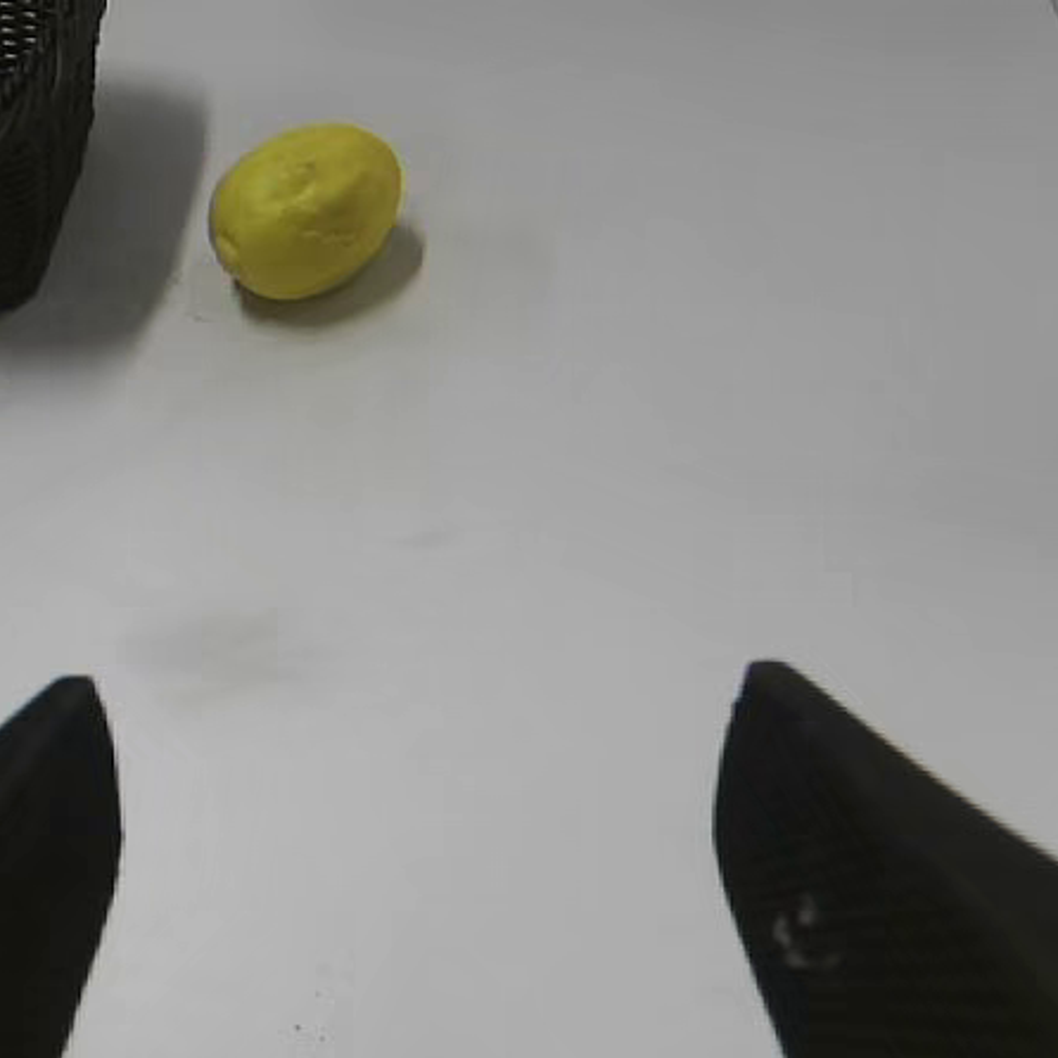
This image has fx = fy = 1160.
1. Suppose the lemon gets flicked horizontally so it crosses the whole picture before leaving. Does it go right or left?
right
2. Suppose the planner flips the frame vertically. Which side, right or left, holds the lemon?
left
